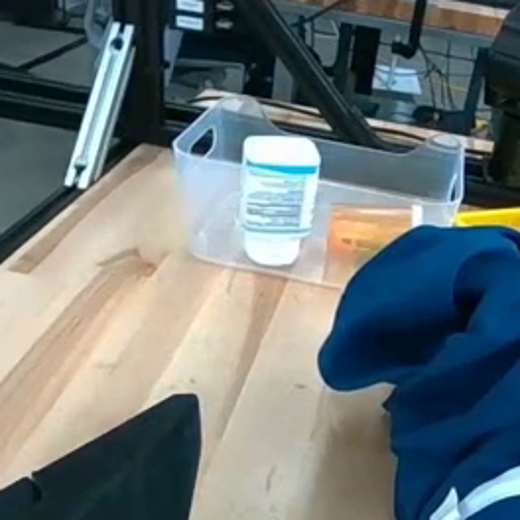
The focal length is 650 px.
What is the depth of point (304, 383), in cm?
37.1
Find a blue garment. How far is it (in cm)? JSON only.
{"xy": [493, 333], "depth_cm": 22.3}
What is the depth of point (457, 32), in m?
1.396
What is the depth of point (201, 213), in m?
0.443
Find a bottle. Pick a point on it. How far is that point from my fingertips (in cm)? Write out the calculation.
Where the fingertips would meet: at (405, 431), depth ≈ 10.9 cm
Bottle: at (278, 156), depth ≈ 41.5 cm
Forward = object depth − fingertip depth = 41.5 − 10.9 = 30.6 cm
Right of the fingertips ≈ -5.2 cm
Down from the fingertips ≈ -12.5 cm
Straight-line distance = √(forward² + right² + down²) = √(30.6² + (-5.2)² + (-12.5)²) = 33.5 cm
